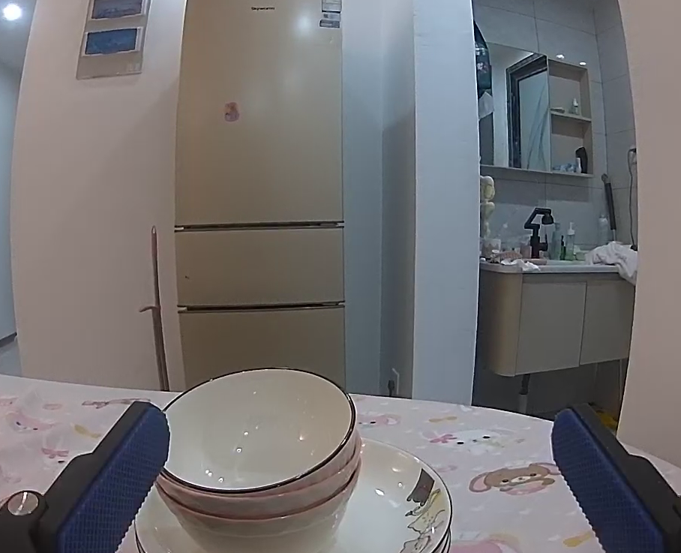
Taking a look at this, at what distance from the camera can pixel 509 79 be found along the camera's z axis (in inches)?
77.91

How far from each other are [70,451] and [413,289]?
4.185ft

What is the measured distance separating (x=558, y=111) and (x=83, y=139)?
86.38 inches

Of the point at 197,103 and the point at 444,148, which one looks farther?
the point at 444,148

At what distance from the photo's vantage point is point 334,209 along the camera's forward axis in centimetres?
139.1

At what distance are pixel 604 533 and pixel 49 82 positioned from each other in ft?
7.438

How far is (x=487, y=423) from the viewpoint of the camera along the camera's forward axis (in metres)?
0.504

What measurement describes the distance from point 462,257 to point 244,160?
2.584 feet

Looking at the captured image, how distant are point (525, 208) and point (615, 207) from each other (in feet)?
1.792

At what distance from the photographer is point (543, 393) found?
2.077m

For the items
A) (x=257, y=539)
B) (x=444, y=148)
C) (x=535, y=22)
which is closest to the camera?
(x=257, y=539)

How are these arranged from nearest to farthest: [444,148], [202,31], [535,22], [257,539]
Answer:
[257,539] → [202,31] → [444,148] → [535,22]

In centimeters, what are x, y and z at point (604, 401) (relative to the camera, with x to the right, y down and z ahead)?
(136.3, 65.3, 205.2)

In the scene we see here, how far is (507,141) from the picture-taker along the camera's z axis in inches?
78.62

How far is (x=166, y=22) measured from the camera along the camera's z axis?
1.692 metres

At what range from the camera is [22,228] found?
167.3 cm

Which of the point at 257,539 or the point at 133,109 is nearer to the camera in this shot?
the point at 257,539

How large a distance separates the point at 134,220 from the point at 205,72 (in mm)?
740

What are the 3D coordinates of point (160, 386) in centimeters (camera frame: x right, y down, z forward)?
(-68.7, 41.9, 163.6)

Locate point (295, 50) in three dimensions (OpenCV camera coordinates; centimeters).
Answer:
(-14.8, -70.5, 132.1)

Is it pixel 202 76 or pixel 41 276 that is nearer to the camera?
pixel 202 76

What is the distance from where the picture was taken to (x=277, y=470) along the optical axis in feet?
0.810

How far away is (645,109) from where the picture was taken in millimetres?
500
